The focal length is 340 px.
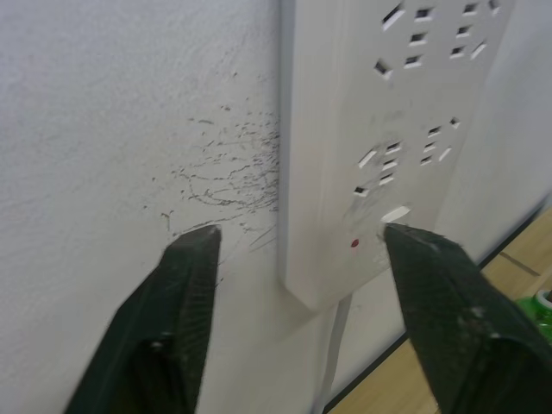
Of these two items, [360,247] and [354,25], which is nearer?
[354,25]

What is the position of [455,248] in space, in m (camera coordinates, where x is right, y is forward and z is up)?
(0.040, 0.075, -0.009)

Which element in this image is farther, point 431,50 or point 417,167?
point 417,167

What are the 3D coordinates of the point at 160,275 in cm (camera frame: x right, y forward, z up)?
(-2.4, 7.0, -1.4)

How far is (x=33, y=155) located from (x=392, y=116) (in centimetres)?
10.3

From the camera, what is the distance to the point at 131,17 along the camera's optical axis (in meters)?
0.082

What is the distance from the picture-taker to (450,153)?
0.146 meters

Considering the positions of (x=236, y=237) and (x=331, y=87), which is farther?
(x=236, y=237)

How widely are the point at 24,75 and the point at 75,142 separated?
18 mm

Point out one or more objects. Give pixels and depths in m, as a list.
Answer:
- white power strip (371, 129): 0.108 m

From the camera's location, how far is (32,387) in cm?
10.9

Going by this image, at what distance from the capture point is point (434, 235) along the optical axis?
0.088 metres

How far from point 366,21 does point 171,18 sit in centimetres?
5.0

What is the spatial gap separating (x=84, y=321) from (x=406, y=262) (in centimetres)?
10.1

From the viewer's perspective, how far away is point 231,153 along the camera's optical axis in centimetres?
11.3

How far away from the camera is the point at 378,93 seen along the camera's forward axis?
102 millimetres

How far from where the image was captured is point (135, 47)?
0.085 m

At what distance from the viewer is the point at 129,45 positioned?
8.4 cm
